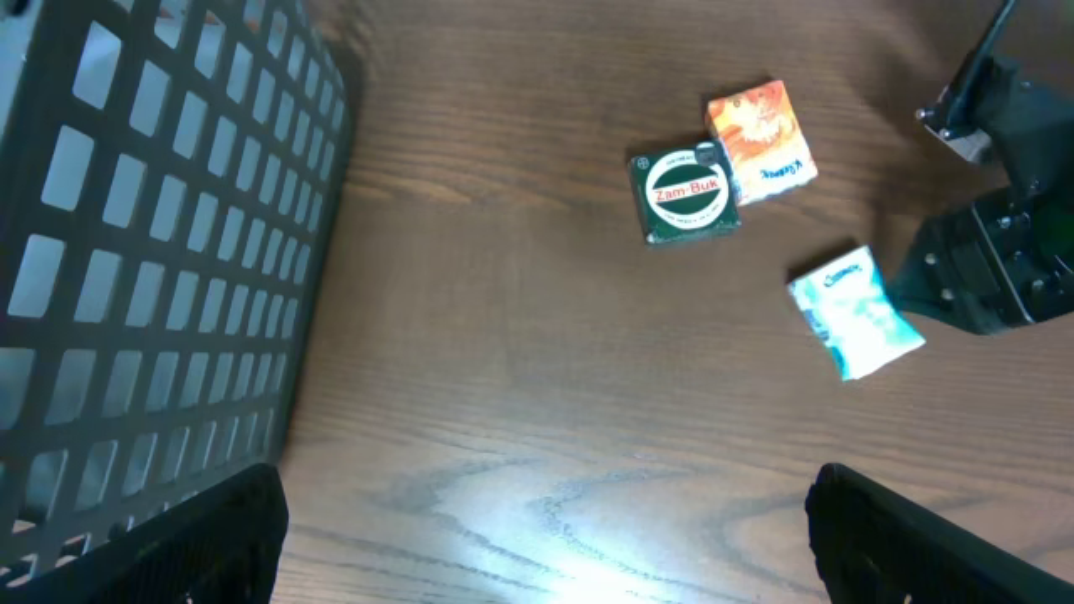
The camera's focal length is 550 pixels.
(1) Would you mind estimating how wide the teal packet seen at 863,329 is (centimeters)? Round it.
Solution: 5
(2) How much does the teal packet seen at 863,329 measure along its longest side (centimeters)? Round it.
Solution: 7
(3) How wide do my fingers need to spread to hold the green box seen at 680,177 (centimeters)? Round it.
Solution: 7
